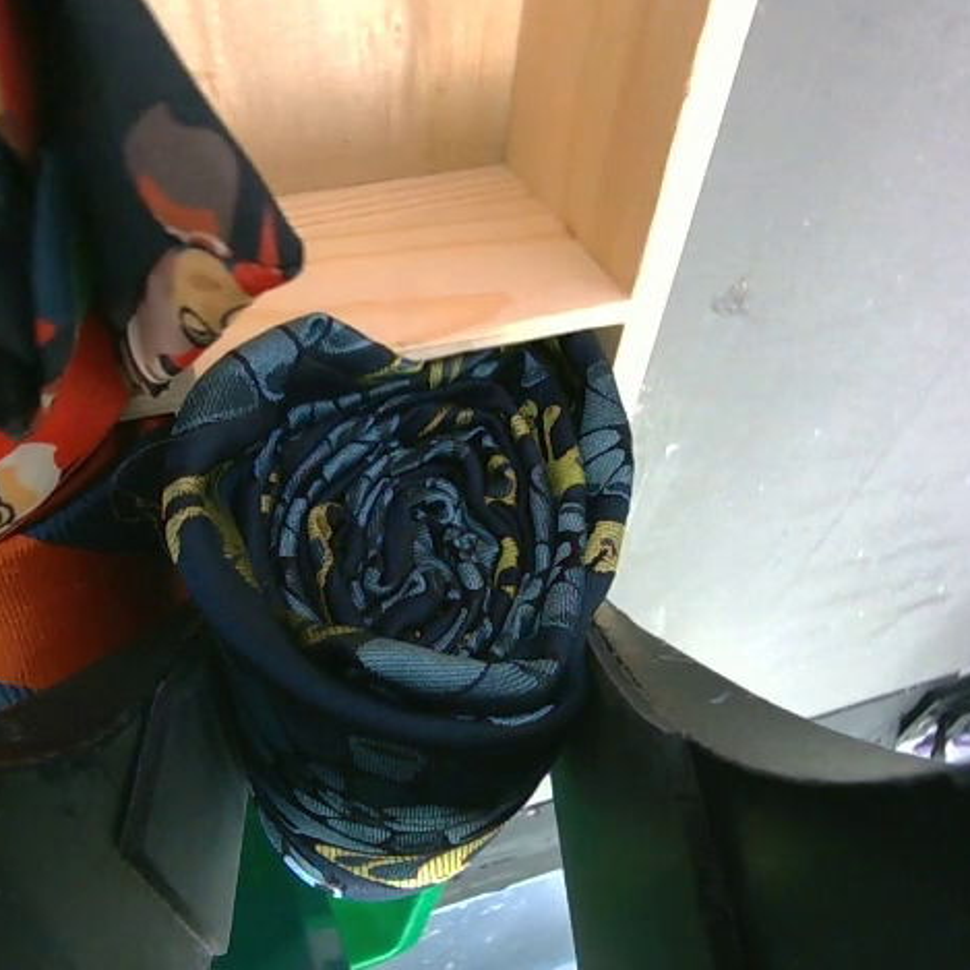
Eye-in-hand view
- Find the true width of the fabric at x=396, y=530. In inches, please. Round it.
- Looks like 2 inches.
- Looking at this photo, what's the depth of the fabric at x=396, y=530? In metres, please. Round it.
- It's 0.11 metres away.
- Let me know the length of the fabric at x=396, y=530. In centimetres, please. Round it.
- around 8 centimetres
